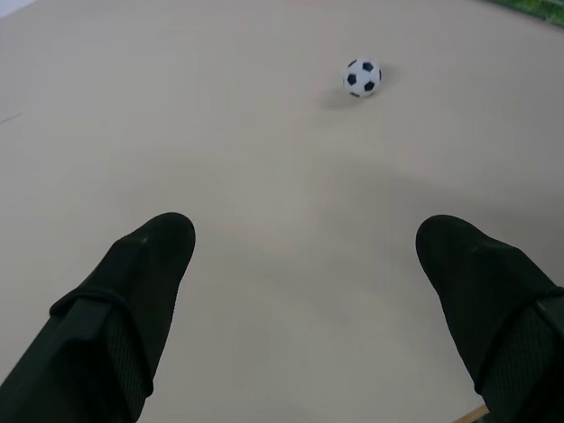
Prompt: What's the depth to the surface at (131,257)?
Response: Roughly 3 inches

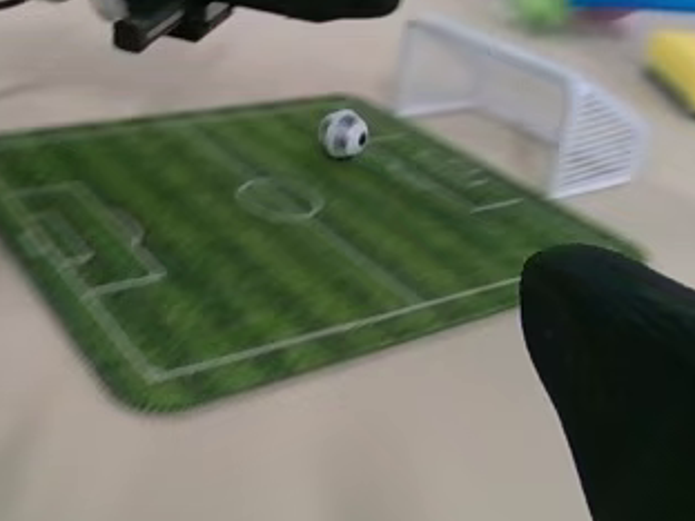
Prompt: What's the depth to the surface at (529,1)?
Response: Roughly 28 inches

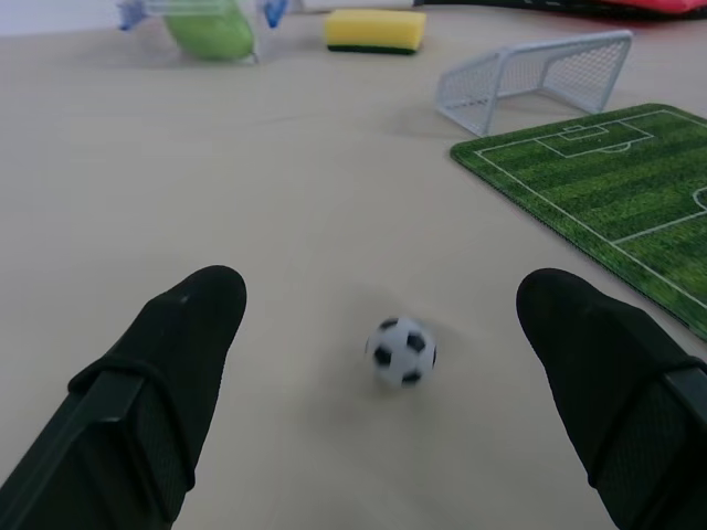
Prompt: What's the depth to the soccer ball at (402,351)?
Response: Roughly 5 inches

